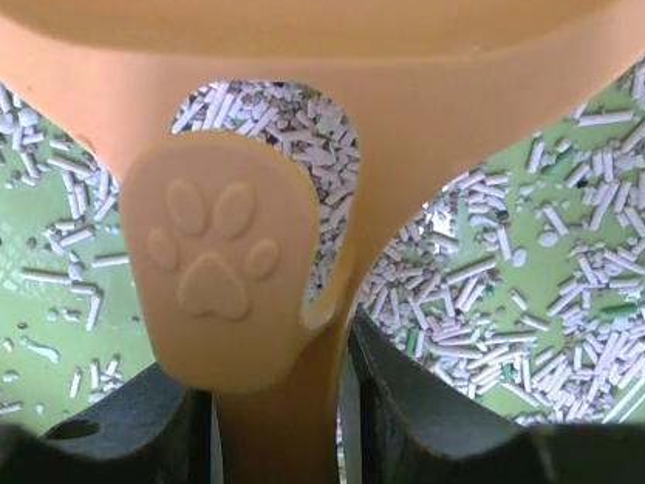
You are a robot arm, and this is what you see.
When the spot at <545, 133> and the spot at <110, 407> are compared by distance to the camera, the closer is the spot at <110, 407>.
Of the spot at <118, 447> and the spot at <549, 404>, the one nearer the lens is the spot at <118, 447>.
The spot at <152, 54> sits 84 mm from the camera.
The distance between the camera and the spot at <119, 98> comes out to 85 mm.
